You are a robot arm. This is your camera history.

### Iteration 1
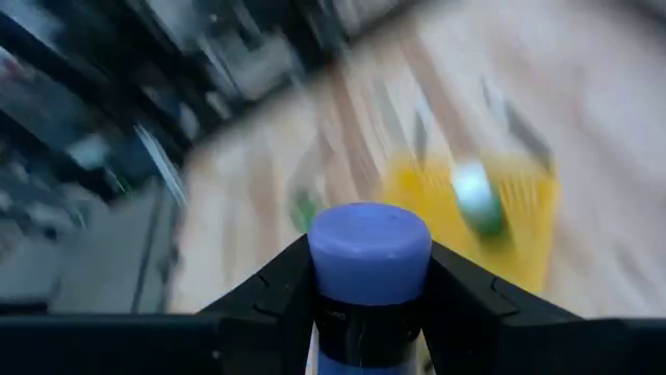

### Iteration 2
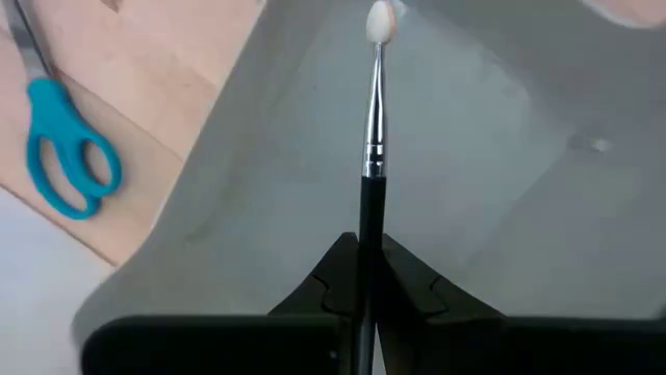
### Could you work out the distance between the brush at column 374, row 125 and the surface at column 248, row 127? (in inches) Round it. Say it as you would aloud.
four inches

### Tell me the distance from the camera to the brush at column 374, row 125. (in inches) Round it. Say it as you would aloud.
three inches

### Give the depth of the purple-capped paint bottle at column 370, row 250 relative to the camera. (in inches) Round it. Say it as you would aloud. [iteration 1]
three inches

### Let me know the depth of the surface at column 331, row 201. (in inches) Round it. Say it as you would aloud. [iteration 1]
nineteen inches

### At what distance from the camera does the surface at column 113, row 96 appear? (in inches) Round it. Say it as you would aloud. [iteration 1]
twenty-four inches

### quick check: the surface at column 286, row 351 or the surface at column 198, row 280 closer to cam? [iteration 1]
the surface at column 286, row 351

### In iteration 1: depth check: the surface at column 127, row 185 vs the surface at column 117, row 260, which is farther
the surface at column 117, row 260

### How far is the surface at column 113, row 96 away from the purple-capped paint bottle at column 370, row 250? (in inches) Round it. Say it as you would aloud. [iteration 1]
twenty-eight inches

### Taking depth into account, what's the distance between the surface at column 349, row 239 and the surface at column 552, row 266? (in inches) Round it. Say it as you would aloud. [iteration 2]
five inches

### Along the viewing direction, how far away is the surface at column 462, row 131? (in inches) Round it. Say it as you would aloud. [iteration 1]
sixteen inches

